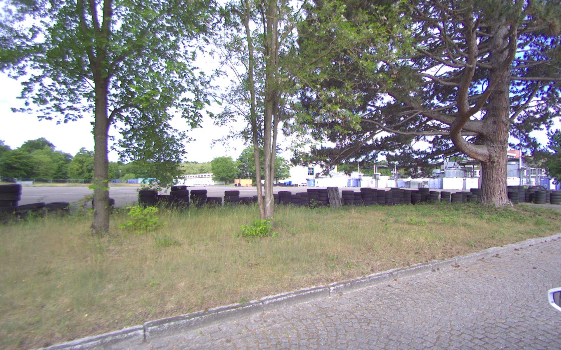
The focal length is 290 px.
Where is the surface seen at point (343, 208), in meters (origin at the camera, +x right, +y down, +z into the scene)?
(2.70, 1.32, 12.74)

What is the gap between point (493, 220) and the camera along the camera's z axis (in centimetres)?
929

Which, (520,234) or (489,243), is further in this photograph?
(520,234)

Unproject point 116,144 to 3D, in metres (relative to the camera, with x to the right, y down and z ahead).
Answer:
(-4.39, -0.82, 7.58)

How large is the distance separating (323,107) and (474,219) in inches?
261

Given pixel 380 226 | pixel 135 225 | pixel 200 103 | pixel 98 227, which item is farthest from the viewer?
pixel 380 226

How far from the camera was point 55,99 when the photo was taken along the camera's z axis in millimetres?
5300

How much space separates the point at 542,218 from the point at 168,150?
13179 mm

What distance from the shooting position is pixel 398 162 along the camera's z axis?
66.8 feet

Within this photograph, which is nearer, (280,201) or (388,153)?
(280,201)

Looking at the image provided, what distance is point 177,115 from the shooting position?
5.27 meters

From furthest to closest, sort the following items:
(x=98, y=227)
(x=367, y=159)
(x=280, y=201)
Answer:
1. (x=367, y=159)
2. (x=280, y=201)
3. (x=98, y=227)

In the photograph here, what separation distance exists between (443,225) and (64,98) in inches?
384

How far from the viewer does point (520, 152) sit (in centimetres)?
1579

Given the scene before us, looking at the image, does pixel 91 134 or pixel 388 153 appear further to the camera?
pixel 388 153

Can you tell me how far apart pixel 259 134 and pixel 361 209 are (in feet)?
17.7

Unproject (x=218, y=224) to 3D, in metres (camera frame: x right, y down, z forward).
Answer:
(-1.73, 1.23, 7.72)

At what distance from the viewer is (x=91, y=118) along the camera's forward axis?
593cm

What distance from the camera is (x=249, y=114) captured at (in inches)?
272

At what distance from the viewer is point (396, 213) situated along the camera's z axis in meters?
10.4

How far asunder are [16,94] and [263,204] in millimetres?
5017

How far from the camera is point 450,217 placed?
9306mm

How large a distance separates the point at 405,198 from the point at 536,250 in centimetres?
1245
